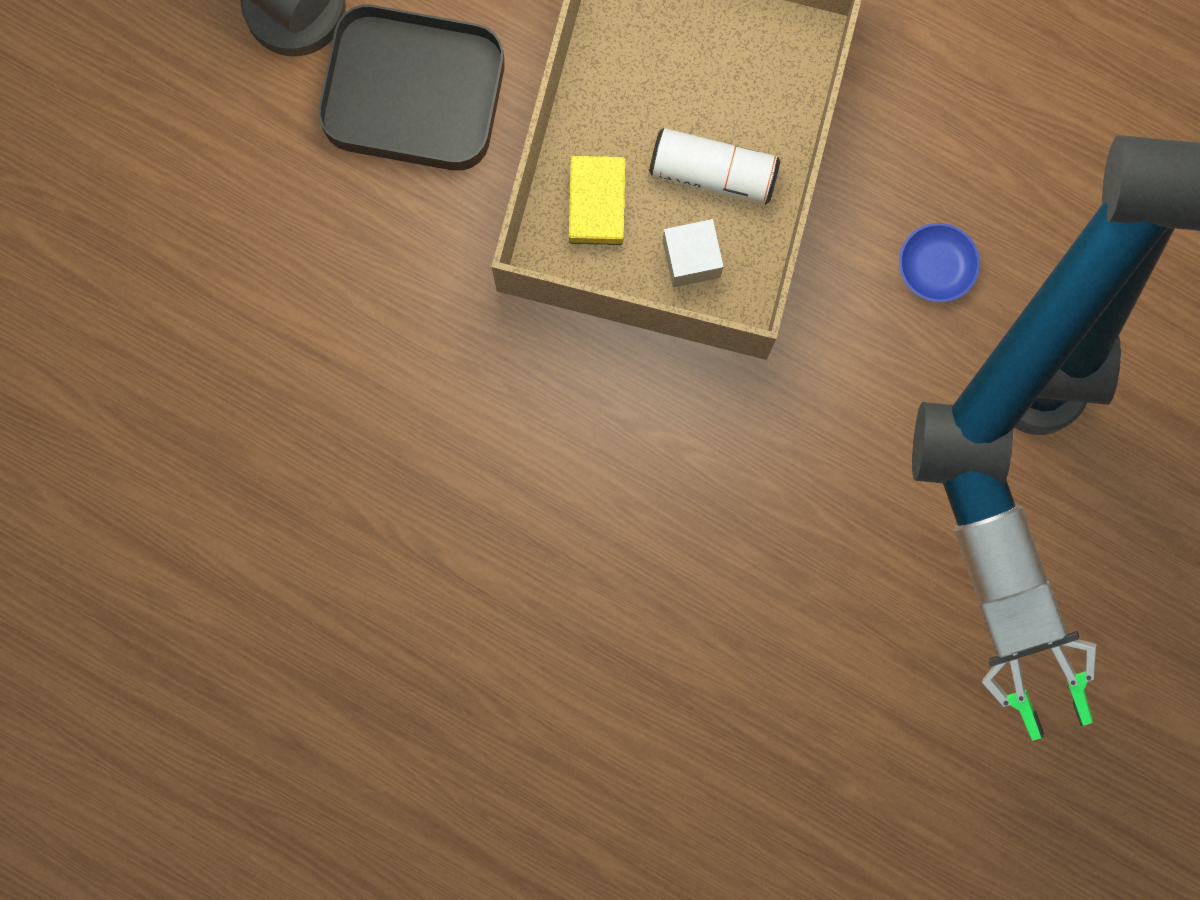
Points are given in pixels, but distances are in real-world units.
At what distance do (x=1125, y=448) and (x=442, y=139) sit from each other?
80.7cm

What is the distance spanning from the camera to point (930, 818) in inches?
87.52

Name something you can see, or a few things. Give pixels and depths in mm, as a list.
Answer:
- can (714, 166): 2261 mm
- tray (411, 87): 2325 mm

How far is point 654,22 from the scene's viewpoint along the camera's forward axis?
2.34 metres

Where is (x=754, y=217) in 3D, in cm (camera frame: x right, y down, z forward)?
(16.7, -25.2, 230.7)

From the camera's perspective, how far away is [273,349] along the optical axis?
228.9 centimetres

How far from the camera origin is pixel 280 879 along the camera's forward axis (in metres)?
2.21

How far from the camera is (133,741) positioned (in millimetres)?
2232

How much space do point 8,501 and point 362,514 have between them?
37.7 cm

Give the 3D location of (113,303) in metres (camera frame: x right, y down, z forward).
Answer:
(-0.524, -0.158, 2.295)

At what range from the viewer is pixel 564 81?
2.33 meters

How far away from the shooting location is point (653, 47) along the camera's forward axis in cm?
233.2

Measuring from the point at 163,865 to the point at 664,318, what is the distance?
0.77 meters

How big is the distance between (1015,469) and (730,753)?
0.43 meters

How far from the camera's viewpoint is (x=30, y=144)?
7.607 ft
